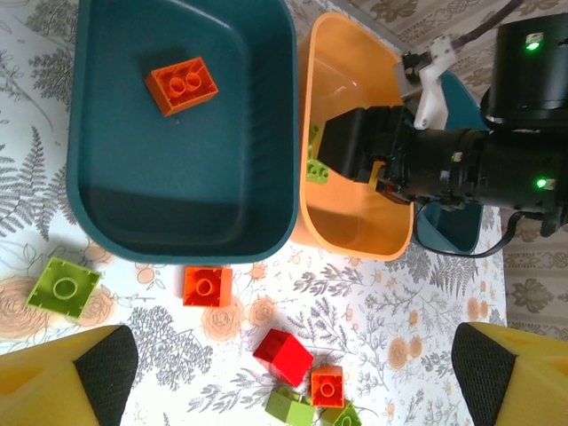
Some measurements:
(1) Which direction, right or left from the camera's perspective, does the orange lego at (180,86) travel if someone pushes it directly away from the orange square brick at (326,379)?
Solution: Left
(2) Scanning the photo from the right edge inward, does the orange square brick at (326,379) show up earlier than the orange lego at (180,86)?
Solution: Yes
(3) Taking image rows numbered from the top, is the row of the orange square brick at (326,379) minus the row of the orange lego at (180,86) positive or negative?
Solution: Positive
